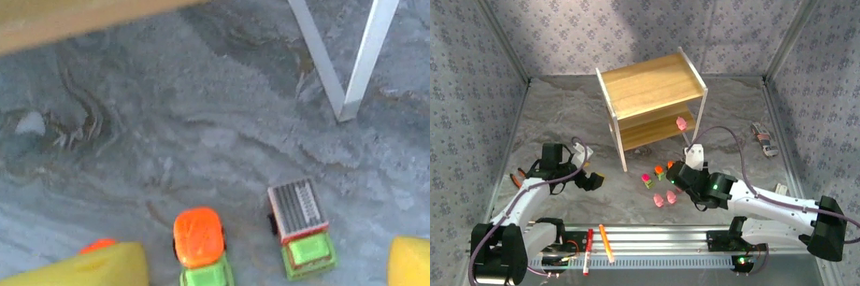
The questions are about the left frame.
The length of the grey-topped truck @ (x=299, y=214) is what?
about 0.051 meters
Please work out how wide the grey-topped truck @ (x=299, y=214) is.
about 0.027 meters
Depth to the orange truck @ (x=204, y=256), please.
about 0.218 meters
